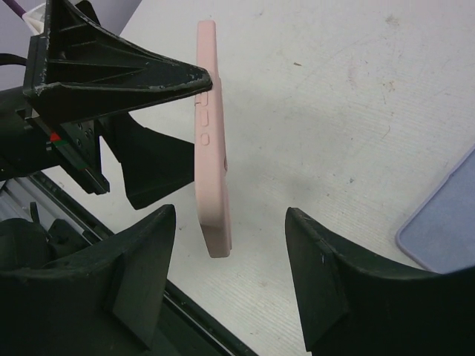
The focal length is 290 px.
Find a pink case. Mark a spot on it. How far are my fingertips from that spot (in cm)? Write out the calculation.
Where the fingertips would meet: pixel (230, 213), depth ≈ 14.9 cm
Pink case: pixel (209, 156), depth ≈ 13.5 cm
Ahead = object depth − fingertip depth = 13.5 − 14.9 = -1.4 cm
Right of the fingertips ≈ -0.9 cm
Down from the fingertips ≈ -2.8 cm
Straight-line distance = √(ahead² + right² + down²) = √((-1.4)² + (-0.9)² + (-2.8)²) = 3.3 cm
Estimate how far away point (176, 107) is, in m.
0.472
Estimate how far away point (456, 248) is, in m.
0.276
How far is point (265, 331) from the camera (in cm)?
32.2
